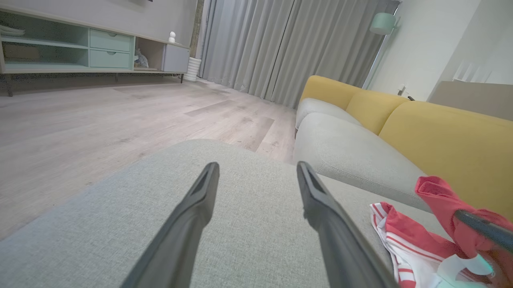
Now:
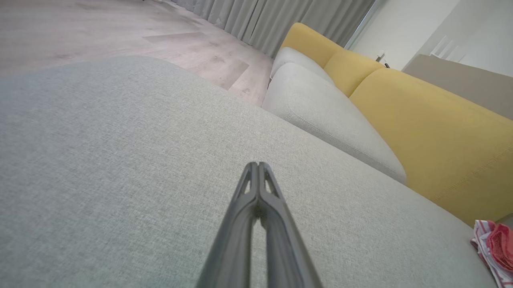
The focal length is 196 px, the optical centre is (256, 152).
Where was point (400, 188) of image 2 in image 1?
hidden
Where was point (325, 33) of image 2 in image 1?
[340, 78]
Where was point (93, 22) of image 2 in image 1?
[145, 108]
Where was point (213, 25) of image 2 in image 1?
[238, 91]
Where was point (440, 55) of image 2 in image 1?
[463, 78]
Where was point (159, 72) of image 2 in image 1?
[211, 152]
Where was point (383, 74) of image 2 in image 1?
[408, 107]
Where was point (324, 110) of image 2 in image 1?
[355, 156]
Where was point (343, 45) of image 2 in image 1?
[361, 85]
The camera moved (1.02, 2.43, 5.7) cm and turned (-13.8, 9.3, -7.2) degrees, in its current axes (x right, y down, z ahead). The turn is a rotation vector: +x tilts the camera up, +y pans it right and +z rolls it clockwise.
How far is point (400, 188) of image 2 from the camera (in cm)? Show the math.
Match in image 1: hidden, so can't triangulate
Depth by eye ≈ 43.2 cm
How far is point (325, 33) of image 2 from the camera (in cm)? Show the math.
Match in image 1: (340, 78)
Lens distortion: small
Corrected for the turn = (340, 78) rotated by (13.8, -9.3, 7.2) degrees = (324, 35)
Shift in y = 35 - 33 = 2 px, too small to triangulate
Depth by eye ≈ 312.4 cm
